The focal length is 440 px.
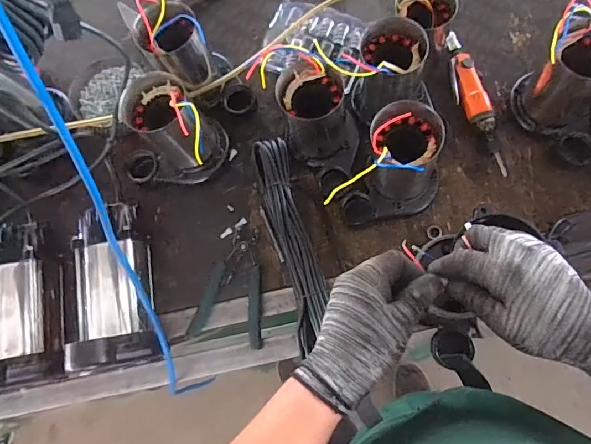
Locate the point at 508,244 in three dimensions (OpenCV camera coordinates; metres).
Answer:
(0.187, 0.020, 0.374)

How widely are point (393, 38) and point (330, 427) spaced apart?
52.0 cm

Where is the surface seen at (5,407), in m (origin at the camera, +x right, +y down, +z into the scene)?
(-0.439, 0.279, 0.712)

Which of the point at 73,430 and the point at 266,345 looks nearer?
the point at 266,345

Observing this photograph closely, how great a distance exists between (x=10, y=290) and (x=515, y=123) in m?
0.81

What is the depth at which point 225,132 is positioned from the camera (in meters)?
0.74

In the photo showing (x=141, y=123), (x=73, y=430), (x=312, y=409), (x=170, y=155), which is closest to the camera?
(x=312, y=409)

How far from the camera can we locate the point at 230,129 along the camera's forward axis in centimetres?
74.9

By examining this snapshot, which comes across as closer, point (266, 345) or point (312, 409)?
point (312, 409)

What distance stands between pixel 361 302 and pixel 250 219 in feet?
1.21

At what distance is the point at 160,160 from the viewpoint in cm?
72.8

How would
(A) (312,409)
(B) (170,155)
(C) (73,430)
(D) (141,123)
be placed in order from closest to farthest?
(A) (312,409) → (D) (141,123) → (B) (170,155) → (C) (73,430)

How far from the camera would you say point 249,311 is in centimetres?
67.5

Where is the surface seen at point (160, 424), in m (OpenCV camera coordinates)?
(-0.410, 0.617, 1.409)

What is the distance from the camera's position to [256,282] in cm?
68.3

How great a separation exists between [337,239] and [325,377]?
34.6cm

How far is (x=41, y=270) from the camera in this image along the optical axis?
68.1 cm

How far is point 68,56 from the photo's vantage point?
2.746 feet

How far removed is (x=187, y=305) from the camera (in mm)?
691

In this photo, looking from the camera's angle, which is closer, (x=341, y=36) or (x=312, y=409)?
(x=312, y=409)

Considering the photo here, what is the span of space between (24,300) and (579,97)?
0.86m

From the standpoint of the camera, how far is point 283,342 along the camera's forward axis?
677mm

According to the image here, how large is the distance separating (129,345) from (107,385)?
126 millimetres
